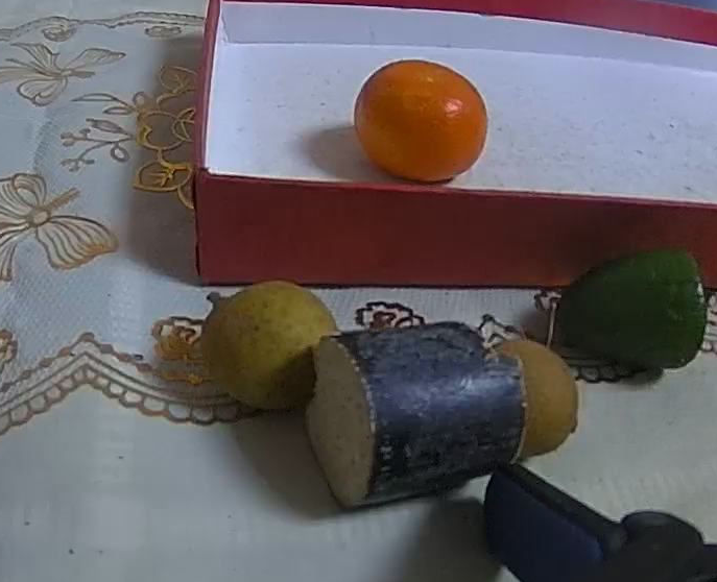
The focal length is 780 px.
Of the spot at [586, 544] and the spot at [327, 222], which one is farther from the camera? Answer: The spot at [327, 222].
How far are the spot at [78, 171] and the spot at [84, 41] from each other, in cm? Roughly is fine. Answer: 13 cm.
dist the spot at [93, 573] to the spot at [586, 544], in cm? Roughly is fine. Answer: 9 cm.
